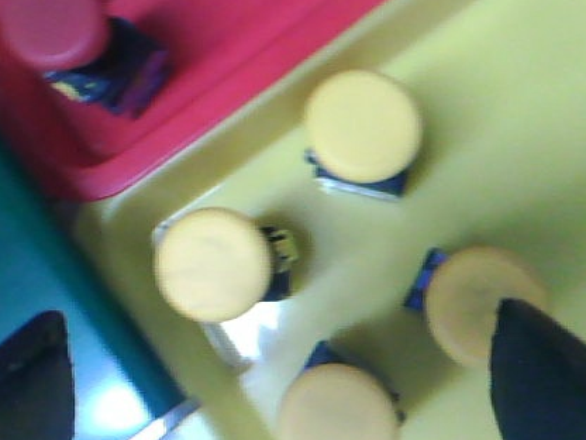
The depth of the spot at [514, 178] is 0.29m.
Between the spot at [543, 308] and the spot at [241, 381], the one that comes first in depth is the spot at [543, 308].
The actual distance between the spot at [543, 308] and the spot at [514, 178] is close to 0.09m.
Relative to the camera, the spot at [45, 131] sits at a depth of 0.29m.
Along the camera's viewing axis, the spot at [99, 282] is 0.25m out.
